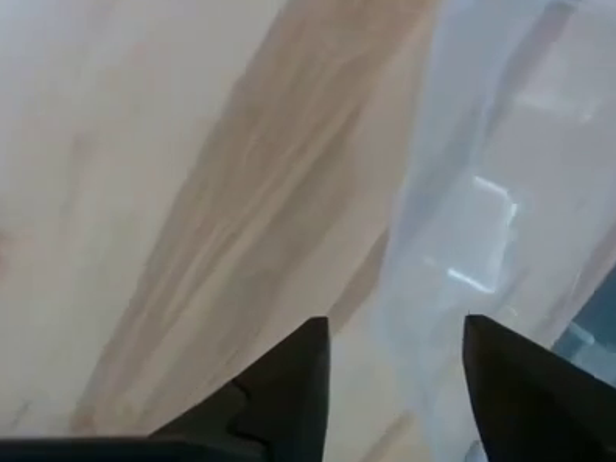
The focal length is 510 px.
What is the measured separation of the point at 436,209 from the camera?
9.27 inches

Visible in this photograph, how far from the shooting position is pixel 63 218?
7.58 inches

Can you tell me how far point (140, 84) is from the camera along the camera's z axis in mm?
184

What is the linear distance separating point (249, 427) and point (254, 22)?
161 millimetres

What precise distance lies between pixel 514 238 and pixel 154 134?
0.179 metres

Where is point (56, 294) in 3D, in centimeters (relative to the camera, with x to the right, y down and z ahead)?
(-9.6, 2.5, 20.1)

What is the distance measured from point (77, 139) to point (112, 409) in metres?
0.117

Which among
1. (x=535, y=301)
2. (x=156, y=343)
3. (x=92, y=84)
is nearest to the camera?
(x=92, y=84)

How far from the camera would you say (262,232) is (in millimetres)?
215

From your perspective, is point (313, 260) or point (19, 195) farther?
point (313, 260)

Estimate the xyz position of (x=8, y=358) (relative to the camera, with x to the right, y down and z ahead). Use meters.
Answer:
(-0.116, 0.050, 0.204)

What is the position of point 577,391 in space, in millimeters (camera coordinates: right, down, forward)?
(38, 22, 66)

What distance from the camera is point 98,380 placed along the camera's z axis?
0.714 feet

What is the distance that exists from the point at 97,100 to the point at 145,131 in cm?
1.8

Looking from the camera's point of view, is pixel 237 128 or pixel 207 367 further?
pixel 207 367

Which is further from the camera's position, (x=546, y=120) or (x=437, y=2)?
(x=546, y=120)

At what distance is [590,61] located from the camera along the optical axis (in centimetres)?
23.1

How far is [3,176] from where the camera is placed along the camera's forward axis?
0.182 meters

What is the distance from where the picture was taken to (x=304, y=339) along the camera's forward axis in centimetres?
9.2

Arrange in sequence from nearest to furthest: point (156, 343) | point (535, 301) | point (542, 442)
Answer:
1. point (542, 442)
2. point (156, 343)
3. point (535, 301)

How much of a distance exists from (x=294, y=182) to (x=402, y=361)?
4.55 inches

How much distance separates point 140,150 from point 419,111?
0.374 feet

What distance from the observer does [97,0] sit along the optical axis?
6.80 inches
